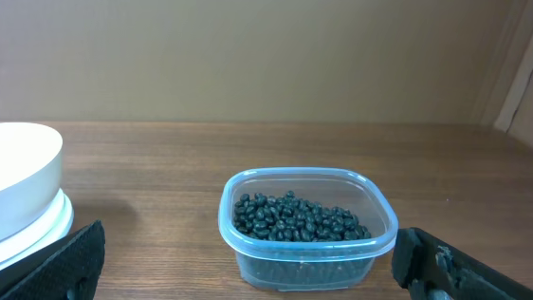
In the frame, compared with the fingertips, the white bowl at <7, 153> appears higher.
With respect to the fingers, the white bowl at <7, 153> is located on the left.
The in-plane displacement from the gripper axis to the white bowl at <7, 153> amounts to 11.7in left and 4.2in down.
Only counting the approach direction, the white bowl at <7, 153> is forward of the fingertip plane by 9.6in.
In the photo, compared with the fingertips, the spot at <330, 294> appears lower.
